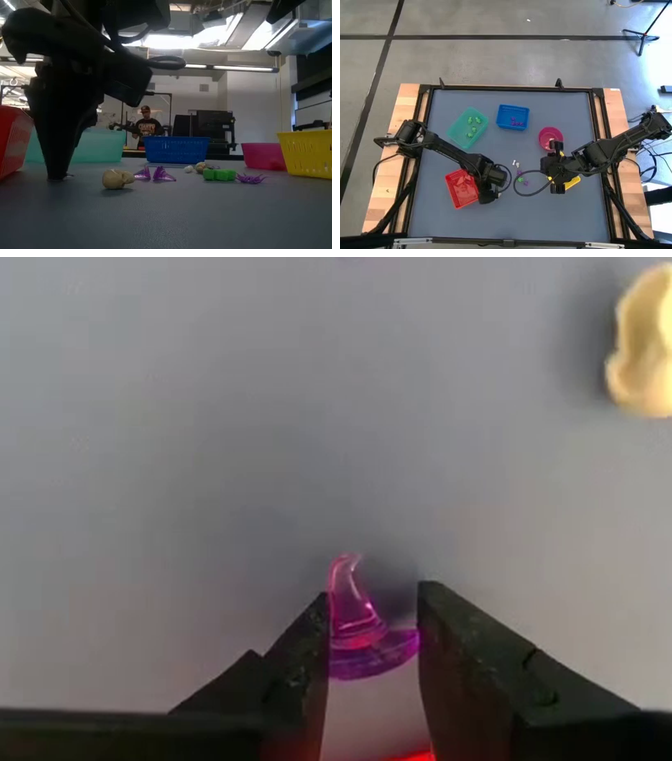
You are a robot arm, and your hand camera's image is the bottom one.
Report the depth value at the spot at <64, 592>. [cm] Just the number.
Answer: 9.5
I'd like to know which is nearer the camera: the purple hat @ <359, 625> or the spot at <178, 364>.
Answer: spot at <178, 364>
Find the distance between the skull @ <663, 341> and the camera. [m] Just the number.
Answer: 0.090
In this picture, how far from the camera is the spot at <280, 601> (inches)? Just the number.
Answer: 4.1
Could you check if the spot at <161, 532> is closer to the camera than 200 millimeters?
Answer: yes
